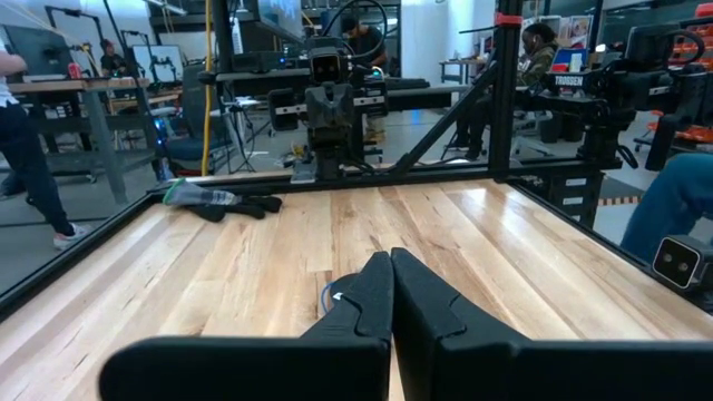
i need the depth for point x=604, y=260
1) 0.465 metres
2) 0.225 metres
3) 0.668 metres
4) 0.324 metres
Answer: 1
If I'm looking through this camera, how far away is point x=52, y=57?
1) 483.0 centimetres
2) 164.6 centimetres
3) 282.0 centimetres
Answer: 3
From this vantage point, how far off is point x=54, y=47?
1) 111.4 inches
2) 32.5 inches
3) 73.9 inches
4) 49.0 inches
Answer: 1
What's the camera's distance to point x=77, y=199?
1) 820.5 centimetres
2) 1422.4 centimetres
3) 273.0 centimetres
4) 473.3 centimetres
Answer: 3
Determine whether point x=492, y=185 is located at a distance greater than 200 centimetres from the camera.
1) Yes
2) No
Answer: 2
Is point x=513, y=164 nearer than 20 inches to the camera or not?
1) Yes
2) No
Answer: 2
